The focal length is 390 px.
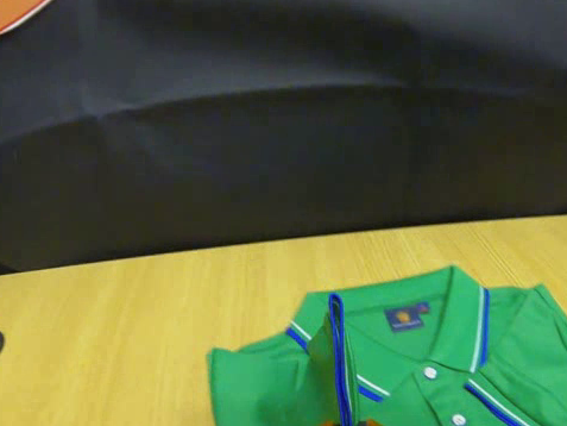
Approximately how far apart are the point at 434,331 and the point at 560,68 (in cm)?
36.2

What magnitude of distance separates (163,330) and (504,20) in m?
0.46

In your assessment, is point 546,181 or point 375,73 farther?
point 546,181

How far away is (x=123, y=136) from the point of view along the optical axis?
34.7 centimetres

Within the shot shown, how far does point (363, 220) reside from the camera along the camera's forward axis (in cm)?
41.0

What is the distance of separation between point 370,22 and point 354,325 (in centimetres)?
30.0

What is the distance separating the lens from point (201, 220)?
1.310 ft

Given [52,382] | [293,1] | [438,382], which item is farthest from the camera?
[293,1]

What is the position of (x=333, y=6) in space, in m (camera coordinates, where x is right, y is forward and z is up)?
(0.032, 0.298, 0.216)

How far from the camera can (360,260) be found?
35.8cm

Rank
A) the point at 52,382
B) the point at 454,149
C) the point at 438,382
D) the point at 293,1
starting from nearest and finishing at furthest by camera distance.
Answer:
the point at 438,382 < the point at 52,382 < the point at 293,1 < the point at 454,149

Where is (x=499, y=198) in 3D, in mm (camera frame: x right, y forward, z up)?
(256, 403, 29)

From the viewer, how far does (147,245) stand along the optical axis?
0.41 metres

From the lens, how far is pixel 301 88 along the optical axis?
0.34 meters

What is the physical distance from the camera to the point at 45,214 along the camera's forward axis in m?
0.38

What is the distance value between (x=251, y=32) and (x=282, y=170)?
15.8 centimetres

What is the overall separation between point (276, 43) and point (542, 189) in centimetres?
36.8

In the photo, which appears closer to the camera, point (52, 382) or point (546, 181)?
point (52, 382)

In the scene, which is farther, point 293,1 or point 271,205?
point 271,205

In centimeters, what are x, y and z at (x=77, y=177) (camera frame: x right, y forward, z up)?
(-22.0, 36.2, 5.1)

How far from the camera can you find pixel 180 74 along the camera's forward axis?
1.066 ft

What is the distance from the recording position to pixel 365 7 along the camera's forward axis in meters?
0.30

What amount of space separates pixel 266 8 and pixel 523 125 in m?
0.30
